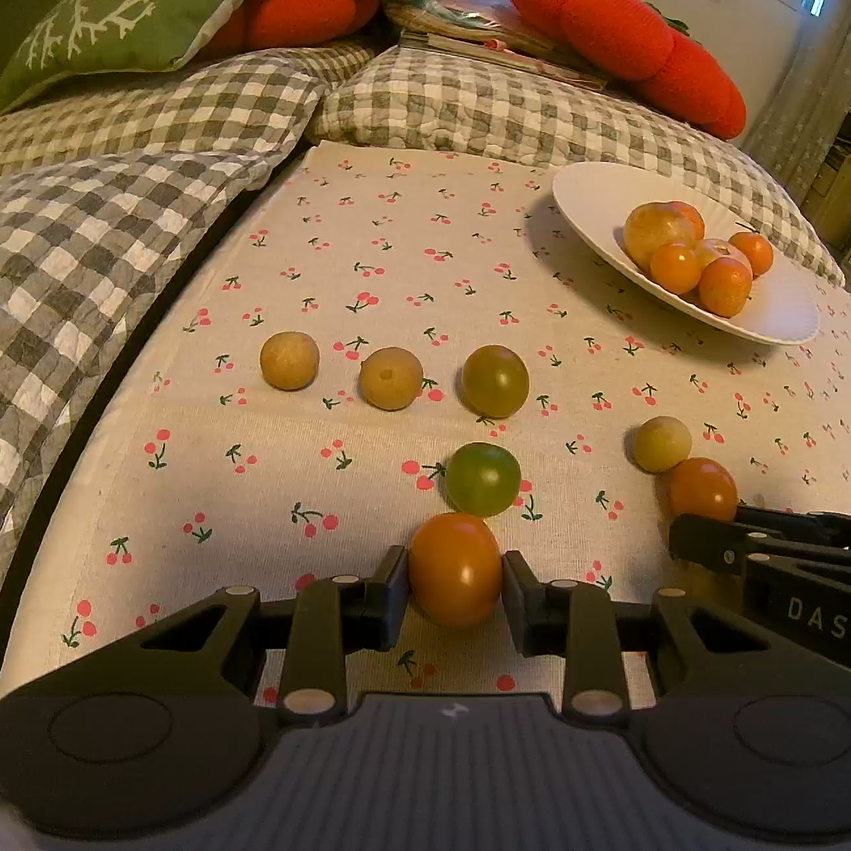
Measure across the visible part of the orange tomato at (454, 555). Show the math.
Real size ≈ 3.5 cm
Endpoints: (454, 512), (454, 629)
Size in the image = 629 - 512 = 117 px
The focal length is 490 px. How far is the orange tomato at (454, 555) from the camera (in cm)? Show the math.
Distance from the camera = focal length * real size / size in the image = 490 * 3.5 / 117 = 14.7 cm
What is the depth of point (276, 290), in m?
0.237
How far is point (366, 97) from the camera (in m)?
0.326
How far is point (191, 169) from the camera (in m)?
0.220
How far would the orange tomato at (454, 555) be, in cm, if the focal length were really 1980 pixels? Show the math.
Distance from the camera = focal length * real size / size in the image = 1980 * 3.5 / 117 = 59.2 cm
